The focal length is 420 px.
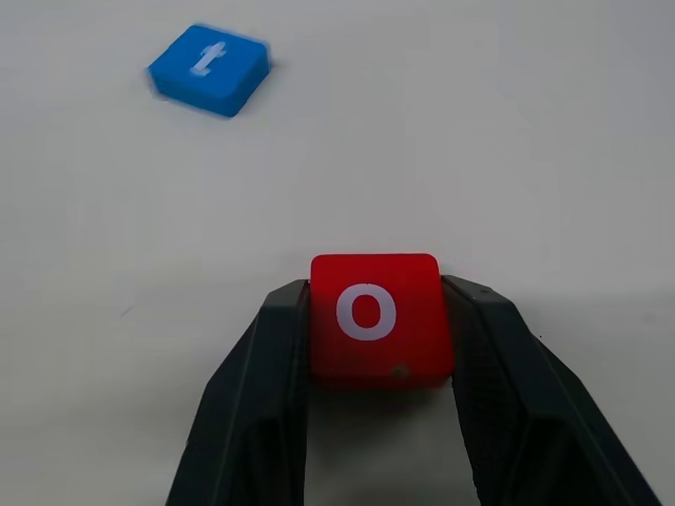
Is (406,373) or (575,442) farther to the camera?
(406,373)

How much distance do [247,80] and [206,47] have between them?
0.019 meters

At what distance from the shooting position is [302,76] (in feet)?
0.517

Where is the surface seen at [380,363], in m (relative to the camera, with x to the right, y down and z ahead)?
(0.010, 0.023, 0.085)

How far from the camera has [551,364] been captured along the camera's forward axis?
0.214ft

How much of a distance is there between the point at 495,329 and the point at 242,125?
4.39 inches

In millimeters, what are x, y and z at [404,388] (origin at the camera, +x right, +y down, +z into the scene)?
(15, 29, 89)

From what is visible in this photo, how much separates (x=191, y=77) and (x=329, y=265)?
0.284ft

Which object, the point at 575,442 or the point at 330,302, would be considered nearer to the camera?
the point at 575,442

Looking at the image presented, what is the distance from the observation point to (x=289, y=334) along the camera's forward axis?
0.229 ft

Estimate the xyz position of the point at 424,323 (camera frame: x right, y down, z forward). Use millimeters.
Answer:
(20, 15, 89)

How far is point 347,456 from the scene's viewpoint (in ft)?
0.305

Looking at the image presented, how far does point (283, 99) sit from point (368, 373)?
0.108 metres

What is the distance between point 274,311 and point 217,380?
1.6 centimetres

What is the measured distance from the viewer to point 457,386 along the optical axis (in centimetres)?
8.4

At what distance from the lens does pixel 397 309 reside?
0.297 feet

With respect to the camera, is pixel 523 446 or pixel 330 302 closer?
pixel 523 446

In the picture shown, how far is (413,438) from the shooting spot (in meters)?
0.096

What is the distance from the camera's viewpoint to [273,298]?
0.275ft

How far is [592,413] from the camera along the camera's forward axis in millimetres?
60
